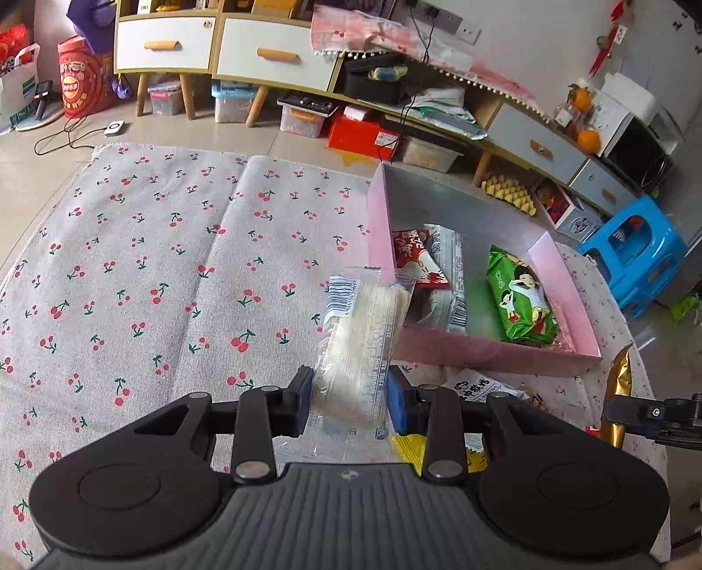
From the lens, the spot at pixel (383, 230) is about 25.7cm away.
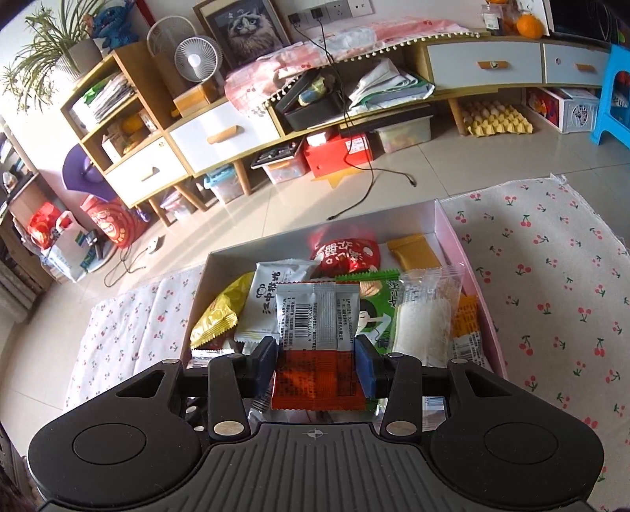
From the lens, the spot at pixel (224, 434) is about 5.4cm away.
